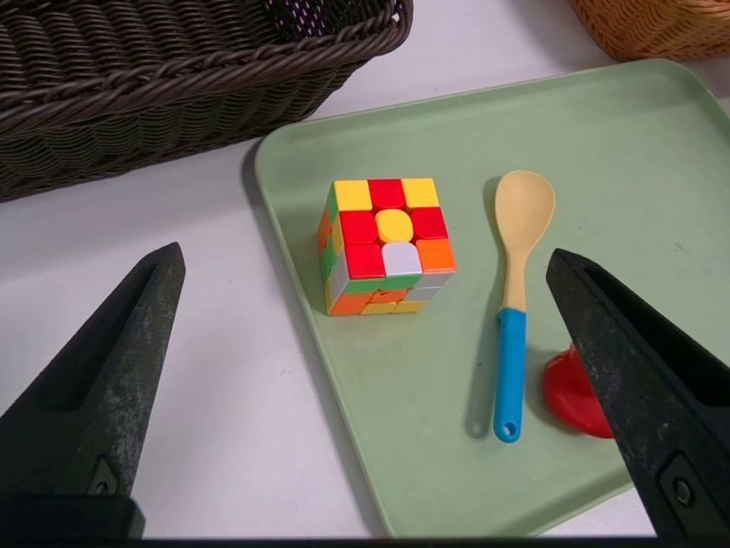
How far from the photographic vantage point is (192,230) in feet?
0.928

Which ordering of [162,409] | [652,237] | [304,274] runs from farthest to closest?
1. [652,237]
2. [304,274]
3. [162,409]

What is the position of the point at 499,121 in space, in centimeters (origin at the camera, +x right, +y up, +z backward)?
(9.9, 11.3, -37.2)

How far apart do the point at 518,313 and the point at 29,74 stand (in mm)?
330

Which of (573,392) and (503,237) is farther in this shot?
(503,237)

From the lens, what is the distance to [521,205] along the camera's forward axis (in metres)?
0.334

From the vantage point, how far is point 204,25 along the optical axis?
0.334 m

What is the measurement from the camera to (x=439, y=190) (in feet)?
1.092

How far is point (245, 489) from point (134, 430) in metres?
0.169

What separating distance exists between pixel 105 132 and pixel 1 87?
0.368 ft

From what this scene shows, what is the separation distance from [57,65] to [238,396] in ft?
0.778

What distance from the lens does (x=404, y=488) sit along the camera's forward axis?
0.823 feet

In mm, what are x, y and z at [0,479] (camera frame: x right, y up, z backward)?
(-46, -26, -58)

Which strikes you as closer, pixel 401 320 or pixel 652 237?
pixel 401 320

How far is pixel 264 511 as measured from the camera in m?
0.232

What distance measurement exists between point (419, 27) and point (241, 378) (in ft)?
1.026

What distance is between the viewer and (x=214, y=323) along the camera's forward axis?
263 mm

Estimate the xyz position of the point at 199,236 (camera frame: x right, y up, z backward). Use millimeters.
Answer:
(-98, 22, -282)

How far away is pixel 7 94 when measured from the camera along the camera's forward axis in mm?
181

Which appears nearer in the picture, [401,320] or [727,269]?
[401,320]

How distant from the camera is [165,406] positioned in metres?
0.241

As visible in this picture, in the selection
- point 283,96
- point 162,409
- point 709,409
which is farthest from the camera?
point 283,96

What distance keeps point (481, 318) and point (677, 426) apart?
0.723 ft
